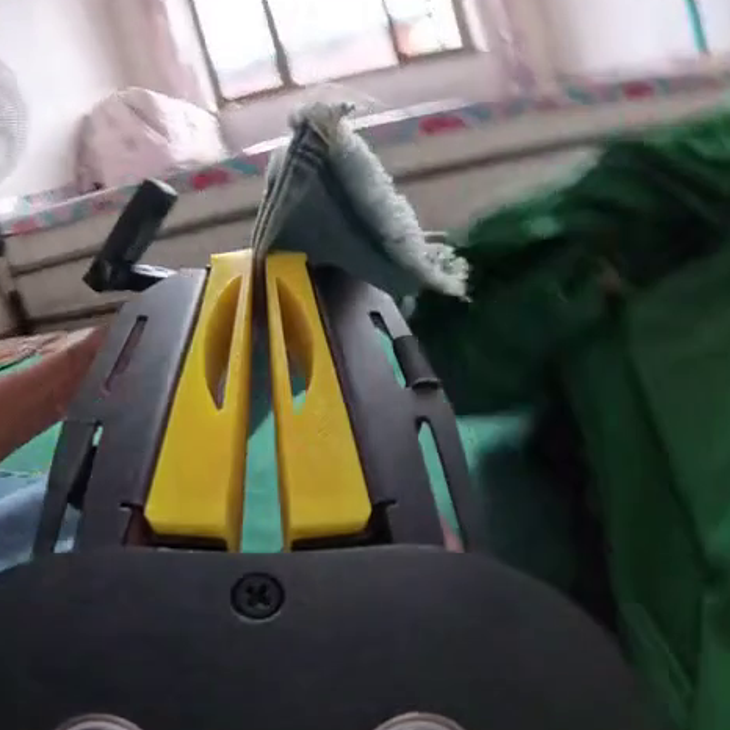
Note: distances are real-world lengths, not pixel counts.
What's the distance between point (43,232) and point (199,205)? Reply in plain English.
In the real scene, point (43,232) and point (199,205) are separated by 2.4 feet, point to point.

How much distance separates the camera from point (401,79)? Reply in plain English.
The depth of point (401,79) is 10.2 feet.

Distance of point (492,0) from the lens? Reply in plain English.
From the viewpoint of this photo, point (492,0) is 8.8 feet away.

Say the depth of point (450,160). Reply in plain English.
Seen from the camera, point (450,160) lies at a depth of 4.8 feet.

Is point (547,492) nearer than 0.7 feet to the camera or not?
no

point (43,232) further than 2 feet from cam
yes

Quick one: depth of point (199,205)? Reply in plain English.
In camera coordinates, point (199,205) has a depth of 4.8 feet.

